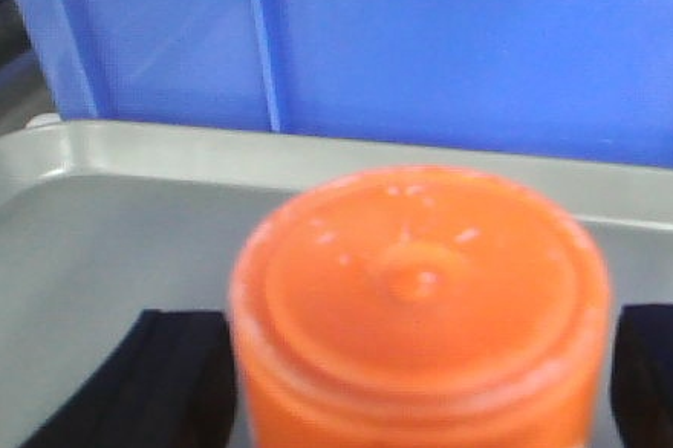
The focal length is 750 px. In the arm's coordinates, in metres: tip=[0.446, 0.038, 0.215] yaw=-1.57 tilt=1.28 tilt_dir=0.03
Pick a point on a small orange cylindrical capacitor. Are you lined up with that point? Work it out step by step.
Small orange cylindrical capacitor: at (421, 329)
Where the gripper would land if it went straight down: (413, 337)
Gap right in the image ≈ 0.003 m
Gap up in the image ≈ -0.021 m
Image right, in the arm's axes = (cos(yaw), sin(yaw)) = (cos(-1.57), sin(-1.57)) = (0.001, -1.000)
Image up, in the arm's axes = (-sin(yaw), cos(yaw)) = (1.000, 0.001)
Move = gap right × image right + gap up × image up = 0.003 × (0.001, -1.000) + (-0.021) × (1.000, 0.001) = (-0.021, -0.003) m
Goal = tip + move = (0.446, 0.038) + (-0.021, -0.003) = (0.425, 0.035) m
Length of the move = √((-0.021)² + (-0.003)²) = 0.021 m
Lined up (within 0.02 m)? 0.021 ≥ 0.02, so no
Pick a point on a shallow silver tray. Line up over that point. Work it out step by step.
Shallow silver tray: at (109, 205)
Where the gripper would land if it went straight down: (413, 337)
Gap right in the image ≈ -0.104 m
Gap up in the image ≈ 0.109 m
Image right, in the arm's axes = (cos(yaw), sin(yaw)) = (cos(-1.57), sin(-1.57)) = (0.001, -1.000)
Image up, in the arm's axes = (-sin(yaw), cos(yaw)) = (1.000, 0.001)
Move = gap right × image right + gap up × image up = -0.104 × (0.001, -1.000) + 0.109 × (1.000, 0.001) = (0.109, 0.104) m
Goal = tip + move = (0.446, 0.038) + (0.109, 0.104) = (0.555, 0.142) m
Length of the move = √(0.109² + 0.104²) = 0.151 m
Lined up before moving (within 0.02 m)? 0.151 ≥ 0.02, so no
